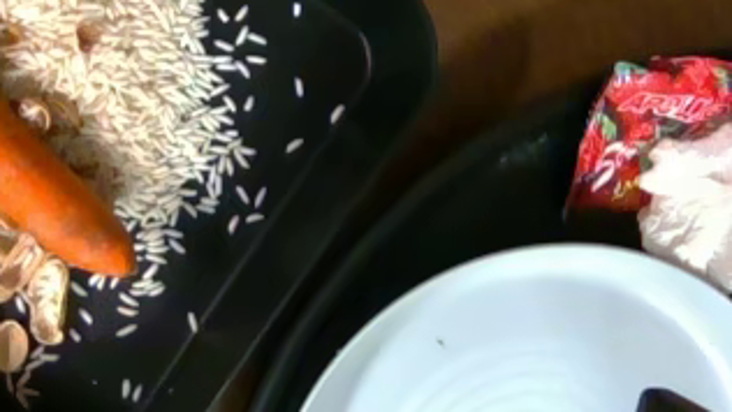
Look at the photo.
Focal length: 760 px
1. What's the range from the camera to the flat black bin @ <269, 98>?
The z-distance from the camera to the flat black bin @ <269, 98> is 24.4 centimetres.
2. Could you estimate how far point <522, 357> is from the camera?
Point <522, 357> sits 27.3 centimetres from the camera.
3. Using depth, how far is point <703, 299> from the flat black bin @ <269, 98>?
The distance from point <703, 299> to the flat black bin @ <269, 98> is 16.1 centimetres.
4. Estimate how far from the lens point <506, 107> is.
Point <506, 107> sits 26.6 centimetres from the camera.
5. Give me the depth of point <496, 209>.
Looking through the camera, point <496, 209> is about 26.5 centimetres away.
